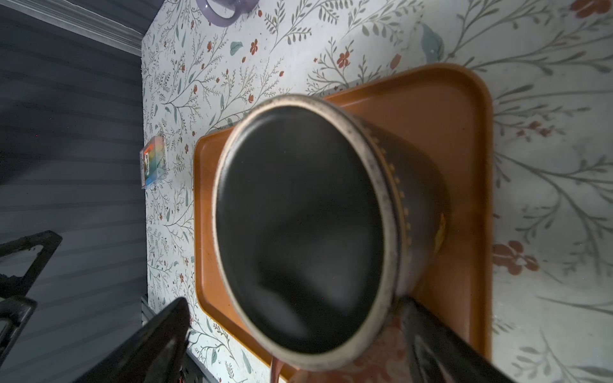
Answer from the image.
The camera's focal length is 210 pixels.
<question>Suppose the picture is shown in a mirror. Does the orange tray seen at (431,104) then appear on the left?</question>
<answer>yes</answer>
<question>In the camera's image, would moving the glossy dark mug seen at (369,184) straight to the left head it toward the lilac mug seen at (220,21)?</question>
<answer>yes</answer>
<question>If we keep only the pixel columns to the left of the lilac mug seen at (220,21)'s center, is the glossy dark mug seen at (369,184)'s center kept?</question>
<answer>no</answer>
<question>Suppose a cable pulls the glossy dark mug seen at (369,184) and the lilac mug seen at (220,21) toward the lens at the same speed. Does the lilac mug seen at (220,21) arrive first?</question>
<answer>no</answer>
